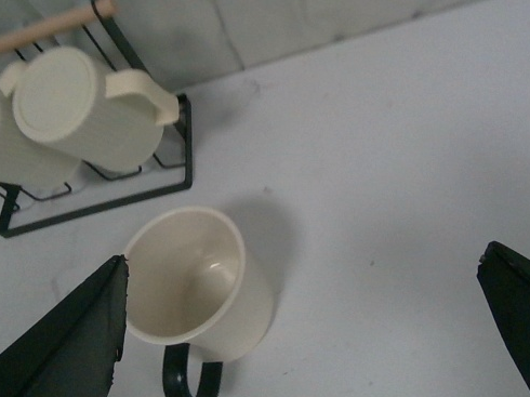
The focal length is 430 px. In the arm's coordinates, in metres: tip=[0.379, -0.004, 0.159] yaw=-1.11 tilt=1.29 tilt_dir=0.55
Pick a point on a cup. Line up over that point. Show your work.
Cup: at (200, 296)
Spot straight below the gripper: below the picture
Error right in the picture ≈ -0.122 m
Error up in the picture ≈ 0.111 m
Picture right, in the arm's axes = (cos(yaw), sin(yaw)) = (cos(-1.11), sin(-1.11)) = (0.445, -0.896)
Picture up, in the arm's axes = (-sin(yaw), cos(yaw)) = (0.896, 0.445)
Move = error right × picture right + error up × picture up = -0.122 × (0.445, -0.896) + 0.111 × (0.896, 0.445) = (0.045, 0.159) m
Goal = tip + move = (0.379, -0.004) + (0.045, 0.159) = (0.424, 0.155) m
Distance to move = √(0.045² + 0.159²) = 0.165 m
Already lined up (within 0.02 m)? 0.165 ≥ 0.02, so no
